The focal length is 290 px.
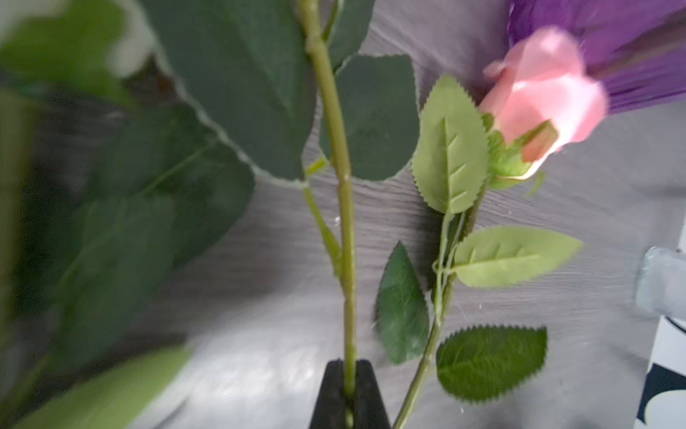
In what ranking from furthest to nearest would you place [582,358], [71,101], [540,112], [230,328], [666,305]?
[666,305]
[582,358]
[540,112]
[230,328]
[71,101]

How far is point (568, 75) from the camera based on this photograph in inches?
4.90

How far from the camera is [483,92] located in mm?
160

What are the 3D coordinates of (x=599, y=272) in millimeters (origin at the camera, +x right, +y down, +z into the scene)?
(280, 60, 311)

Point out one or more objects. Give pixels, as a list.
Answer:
- green stem (336, 139)

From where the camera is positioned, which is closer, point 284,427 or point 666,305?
point 284,427

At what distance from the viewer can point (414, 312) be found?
0.475ft

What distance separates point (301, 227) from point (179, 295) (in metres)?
0.05

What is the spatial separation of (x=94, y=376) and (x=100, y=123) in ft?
0.23

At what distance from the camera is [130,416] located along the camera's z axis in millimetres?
84

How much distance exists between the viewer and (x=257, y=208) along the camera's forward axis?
10.4 cm

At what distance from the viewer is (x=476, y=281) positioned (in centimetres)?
13.1

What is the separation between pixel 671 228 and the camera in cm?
47.1

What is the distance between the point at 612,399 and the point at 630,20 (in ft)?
1.73

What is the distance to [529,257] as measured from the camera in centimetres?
12.3

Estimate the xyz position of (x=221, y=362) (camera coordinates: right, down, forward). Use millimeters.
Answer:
(-44, 51, 105)

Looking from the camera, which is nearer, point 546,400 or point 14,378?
point 14,378

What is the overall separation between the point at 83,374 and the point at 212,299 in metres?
0.04
